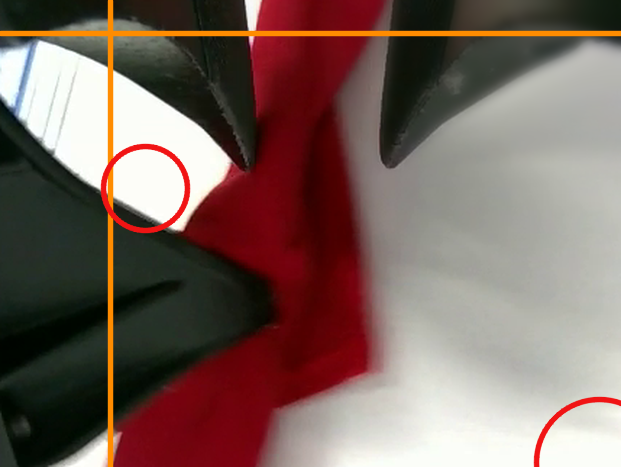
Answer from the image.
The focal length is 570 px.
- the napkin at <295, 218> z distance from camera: 16 centimeters
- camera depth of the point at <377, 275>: 15 centimeters
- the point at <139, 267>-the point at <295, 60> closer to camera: The point at <139, 267>
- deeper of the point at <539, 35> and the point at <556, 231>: The point at <556, 231>
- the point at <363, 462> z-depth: 15 centimeters
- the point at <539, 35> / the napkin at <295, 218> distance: 10 centimeters
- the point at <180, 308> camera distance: 14 centimeters
